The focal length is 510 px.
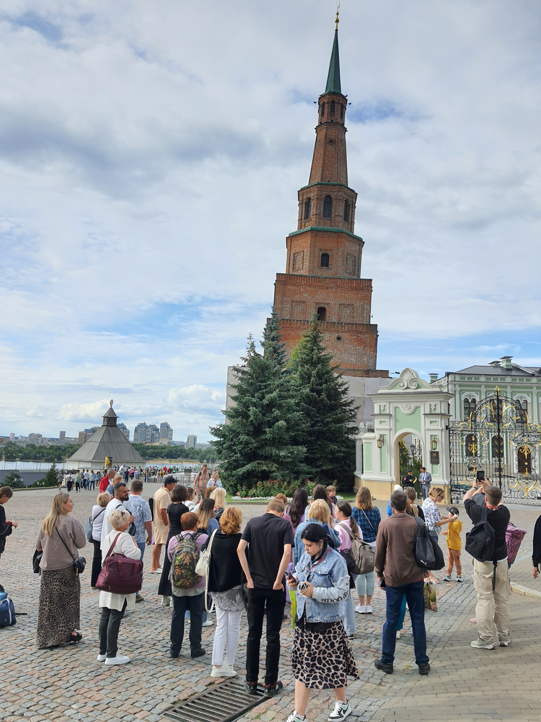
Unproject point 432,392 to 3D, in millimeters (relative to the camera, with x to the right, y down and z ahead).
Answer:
(7275, 1416, 23188)

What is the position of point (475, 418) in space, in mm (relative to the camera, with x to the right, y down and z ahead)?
(9444, 2639, 23703)

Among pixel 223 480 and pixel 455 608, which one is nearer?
pixel 455 608

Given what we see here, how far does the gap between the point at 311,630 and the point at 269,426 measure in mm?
20853

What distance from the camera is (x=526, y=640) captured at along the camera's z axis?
615 cm

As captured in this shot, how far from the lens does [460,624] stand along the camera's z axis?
6.93m

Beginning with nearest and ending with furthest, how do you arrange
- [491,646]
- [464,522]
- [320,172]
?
[491,646]
[464,522]
[320,172]

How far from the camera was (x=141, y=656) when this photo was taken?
5.65 metres

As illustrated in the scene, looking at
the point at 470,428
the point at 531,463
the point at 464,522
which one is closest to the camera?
the point at 464,522

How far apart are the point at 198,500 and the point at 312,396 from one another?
54.0ft

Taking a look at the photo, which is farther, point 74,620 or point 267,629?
point 74,620

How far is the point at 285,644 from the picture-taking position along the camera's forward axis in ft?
20.1

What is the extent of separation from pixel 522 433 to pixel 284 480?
10717 mm

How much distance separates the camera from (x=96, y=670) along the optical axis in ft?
17.4

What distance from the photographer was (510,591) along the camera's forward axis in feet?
27.2

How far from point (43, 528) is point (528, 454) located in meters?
26.5

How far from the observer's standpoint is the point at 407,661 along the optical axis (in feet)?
18.5

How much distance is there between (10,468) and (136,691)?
63.7m

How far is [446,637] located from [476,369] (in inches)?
1882

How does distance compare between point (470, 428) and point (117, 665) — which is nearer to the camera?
point (117, 665)

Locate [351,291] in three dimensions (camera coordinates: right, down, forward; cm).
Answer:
(706, -606, 4472)

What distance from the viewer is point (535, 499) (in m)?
23.2

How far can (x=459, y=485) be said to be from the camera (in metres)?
23.3
